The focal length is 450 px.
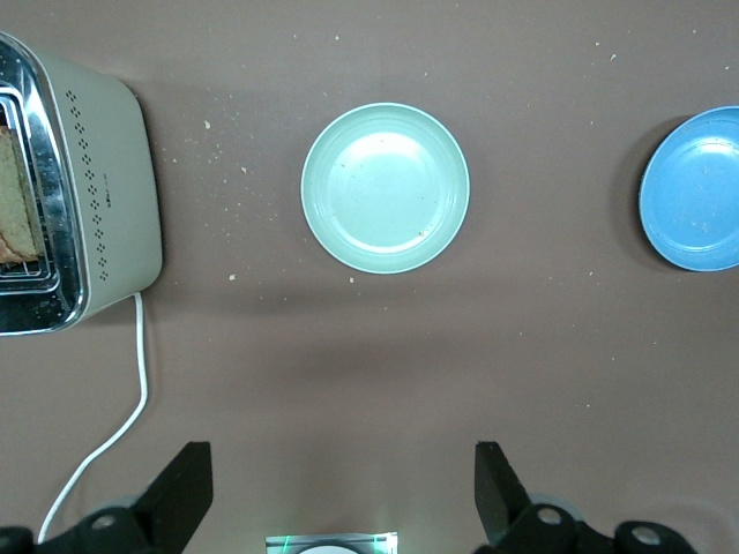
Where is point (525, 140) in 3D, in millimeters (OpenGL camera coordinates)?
(186, 173, -543)

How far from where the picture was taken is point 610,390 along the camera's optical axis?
625mm

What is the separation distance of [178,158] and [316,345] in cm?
28.8

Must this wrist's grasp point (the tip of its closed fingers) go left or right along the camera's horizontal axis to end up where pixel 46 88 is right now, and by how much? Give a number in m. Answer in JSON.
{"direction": "left", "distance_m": 0.250}

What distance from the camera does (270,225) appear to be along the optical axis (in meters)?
0.556

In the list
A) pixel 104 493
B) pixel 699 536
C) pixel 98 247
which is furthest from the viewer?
pixel 699 536

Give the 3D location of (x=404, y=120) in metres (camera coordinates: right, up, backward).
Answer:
(0.036, 0.187, -0.519)

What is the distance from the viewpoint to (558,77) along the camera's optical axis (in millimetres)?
528

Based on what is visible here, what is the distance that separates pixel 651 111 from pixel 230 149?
51.2cm

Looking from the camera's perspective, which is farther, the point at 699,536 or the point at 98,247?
the point at 699,536

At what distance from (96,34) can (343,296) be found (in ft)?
1.352

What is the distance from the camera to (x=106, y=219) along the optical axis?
1.373 feet

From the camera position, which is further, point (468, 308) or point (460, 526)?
point (460, 526)

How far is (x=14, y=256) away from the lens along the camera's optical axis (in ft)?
1.193

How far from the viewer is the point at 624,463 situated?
653 mm

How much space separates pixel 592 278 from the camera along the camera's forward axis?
586mm

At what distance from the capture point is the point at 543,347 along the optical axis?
606mm

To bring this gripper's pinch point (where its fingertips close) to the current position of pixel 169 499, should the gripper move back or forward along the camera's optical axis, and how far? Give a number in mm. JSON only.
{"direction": "back", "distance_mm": 45}

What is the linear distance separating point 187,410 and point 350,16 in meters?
0.539

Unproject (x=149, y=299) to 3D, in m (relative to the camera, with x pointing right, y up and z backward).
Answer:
(-0.287, -0.023, -0.571)

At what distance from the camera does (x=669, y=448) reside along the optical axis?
650 millimetres

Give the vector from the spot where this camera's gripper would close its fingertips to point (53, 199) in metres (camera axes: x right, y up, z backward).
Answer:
(-0.253, 0.130, -0.201)

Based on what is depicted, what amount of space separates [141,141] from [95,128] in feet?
0.299

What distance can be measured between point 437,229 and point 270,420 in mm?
345

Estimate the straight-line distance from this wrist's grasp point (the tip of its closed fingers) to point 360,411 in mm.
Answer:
469

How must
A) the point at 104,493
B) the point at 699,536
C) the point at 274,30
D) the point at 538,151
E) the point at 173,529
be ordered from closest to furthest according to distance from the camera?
the point at 173,529, the point at 274,30, the point at 538,151, the point at 104,493, the point at 699,536
